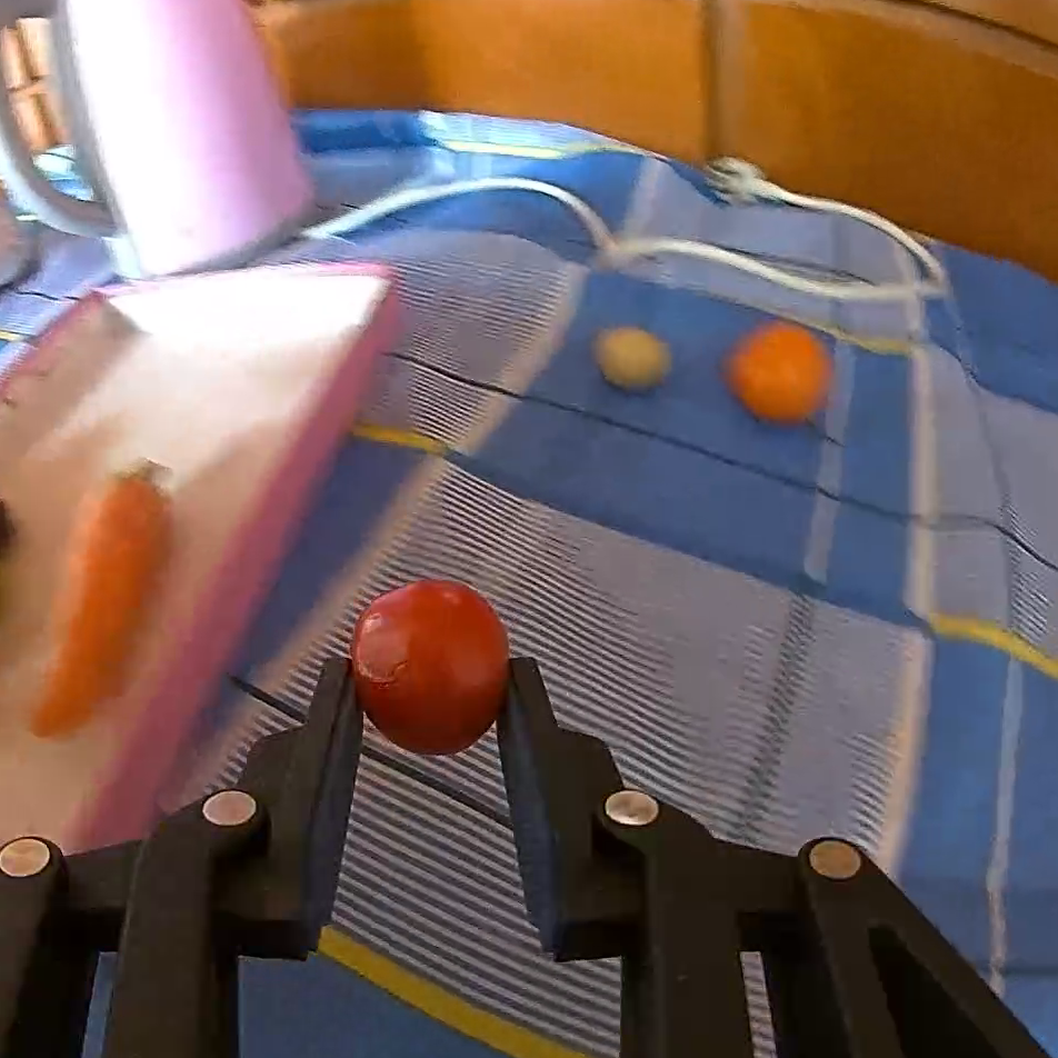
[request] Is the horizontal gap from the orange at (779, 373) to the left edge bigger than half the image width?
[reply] yes
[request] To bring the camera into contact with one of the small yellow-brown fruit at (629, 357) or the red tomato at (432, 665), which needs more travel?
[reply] the small yellow-brown fruit
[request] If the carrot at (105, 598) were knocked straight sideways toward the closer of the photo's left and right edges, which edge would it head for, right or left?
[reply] left
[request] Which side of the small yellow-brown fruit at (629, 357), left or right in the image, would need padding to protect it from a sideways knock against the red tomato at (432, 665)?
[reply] left
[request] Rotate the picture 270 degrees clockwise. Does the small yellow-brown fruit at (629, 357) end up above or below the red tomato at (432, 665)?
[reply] above
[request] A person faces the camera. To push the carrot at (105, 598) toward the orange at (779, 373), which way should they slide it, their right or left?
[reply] left
